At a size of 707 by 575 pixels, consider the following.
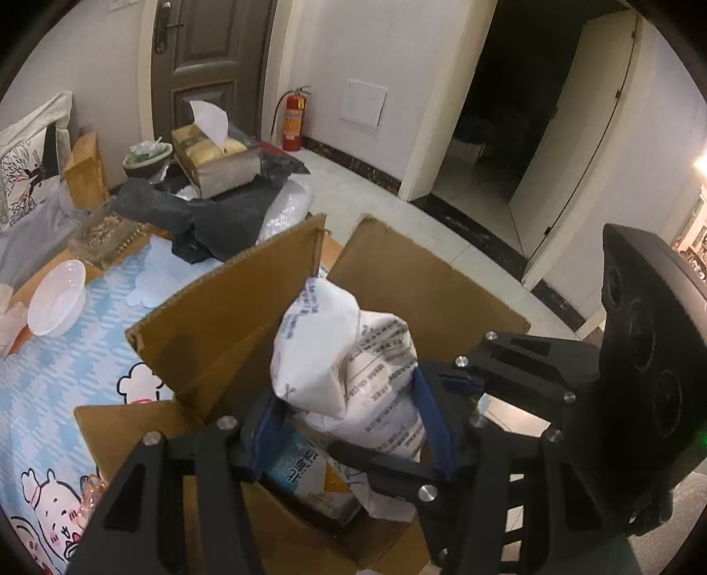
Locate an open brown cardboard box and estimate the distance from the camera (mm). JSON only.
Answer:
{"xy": [220, 319], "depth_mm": 137}

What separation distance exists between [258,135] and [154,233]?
6.496 feet

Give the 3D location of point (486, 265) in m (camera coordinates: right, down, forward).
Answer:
(0.710, -0.180, 1.307)

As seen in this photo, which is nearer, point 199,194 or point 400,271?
point 400,271

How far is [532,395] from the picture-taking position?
10.1 centimetres

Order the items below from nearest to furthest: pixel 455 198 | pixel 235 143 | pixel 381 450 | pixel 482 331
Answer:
pixel 381 450 < pixel 482 331 < pixel 235 143 < pixel 455 198

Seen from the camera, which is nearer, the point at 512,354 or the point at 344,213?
the point at 512,354

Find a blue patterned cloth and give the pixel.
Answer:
[58,380]

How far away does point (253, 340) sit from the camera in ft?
0.597

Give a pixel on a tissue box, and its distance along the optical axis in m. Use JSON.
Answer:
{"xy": [217, 155], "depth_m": 0.285}

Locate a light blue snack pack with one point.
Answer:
(305, 477)

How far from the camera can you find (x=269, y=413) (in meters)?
0.086

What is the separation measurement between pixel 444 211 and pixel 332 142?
2.949ft

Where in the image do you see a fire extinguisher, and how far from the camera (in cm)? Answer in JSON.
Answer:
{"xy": [293, 117], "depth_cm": 155.8}

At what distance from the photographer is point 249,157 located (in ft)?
1.038

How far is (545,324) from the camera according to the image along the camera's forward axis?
1117 millimetres

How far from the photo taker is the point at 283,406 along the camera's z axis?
100 millimetres

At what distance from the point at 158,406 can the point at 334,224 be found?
125.7 centimetres

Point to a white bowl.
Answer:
(58,301)

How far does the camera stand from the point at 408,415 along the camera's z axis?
113 millimetres

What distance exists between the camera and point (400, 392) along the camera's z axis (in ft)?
0.369

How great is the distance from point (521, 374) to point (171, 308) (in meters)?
0.166

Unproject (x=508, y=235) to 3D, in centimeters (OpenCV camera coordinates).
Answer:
(103.3, -42.5, 155.4)
